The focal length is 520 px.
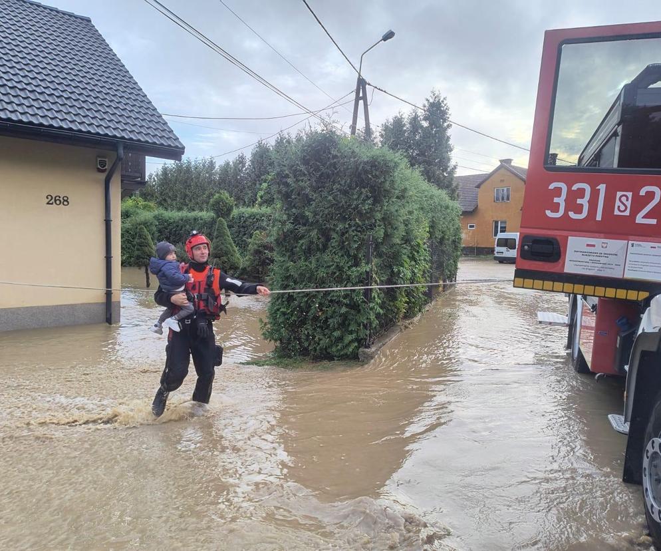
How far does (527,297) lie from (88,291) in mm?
11907

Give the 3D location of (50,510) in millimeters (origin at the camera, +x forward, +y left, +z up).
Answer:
(3240, 1729, -1454)

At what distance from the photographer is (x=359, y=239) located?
718cm

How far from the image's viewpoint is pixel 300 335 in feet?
24.6

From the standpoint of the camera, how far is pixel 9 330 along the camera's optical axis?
346 inches

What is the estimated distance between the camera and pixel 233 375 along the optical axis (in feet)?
22.0

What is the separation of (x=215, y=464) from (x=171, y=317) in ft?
4.59

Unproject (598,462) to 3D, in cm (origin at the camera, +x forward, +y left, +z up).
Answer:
(403, -206, -144)

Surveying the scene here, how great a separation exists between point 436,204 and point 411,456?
10.6m

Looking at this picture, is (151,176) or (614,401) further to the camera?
(151,176)

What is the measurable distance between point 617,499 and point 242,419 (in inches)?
123

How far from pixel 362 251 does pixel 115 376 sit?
141 inches

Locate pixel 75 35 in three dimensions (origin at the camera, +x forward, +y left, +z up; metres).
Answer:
(11.61, 5.65, 5.31)

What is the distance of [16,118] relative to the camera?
321 inches

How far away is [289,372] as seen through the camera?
687 cm

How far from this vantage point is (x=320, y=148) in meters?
7.24

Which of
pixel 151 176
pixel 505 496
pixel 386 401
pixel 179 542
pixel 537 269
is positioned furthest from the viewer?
pixel 151 176

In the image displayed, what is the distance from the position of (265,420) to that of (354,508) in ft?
6.23

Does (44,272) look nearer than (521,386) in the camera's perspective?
No

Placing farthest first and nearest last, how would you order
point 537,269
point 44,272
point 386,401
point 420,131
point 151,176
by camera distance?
1. point 151,176
2. point 420,131
3. point 44,272
4. point 386,401
5. point 537,269

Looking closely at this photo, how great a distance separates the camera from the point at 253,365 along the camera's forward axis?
7406 mm

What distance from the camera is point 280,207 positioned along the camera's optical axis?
756 centimetres

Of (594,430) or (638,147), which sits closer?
(638,147)
